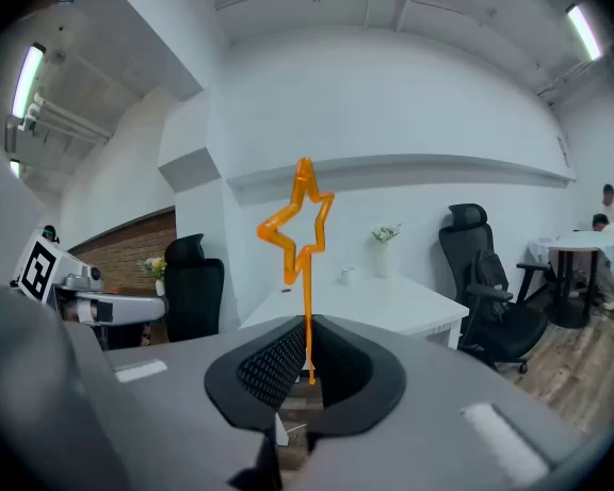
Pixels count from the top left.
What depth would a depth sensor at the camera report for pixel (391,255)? 38.1 in, roughly.
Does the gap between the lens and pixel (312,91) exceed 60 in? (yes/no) No.
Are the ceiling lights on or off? They're on.
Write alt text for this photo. A wide-angle view of a white-walled office with an orange star-shaped wand upright in front of a white desk and black office chairs.
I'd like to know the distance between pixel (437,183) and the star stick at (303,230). Around 40.1 in.
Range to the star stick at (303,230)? About 39.9 in.
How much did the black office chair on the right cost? The photo doesn't show what the chair cost, so I can't tell.
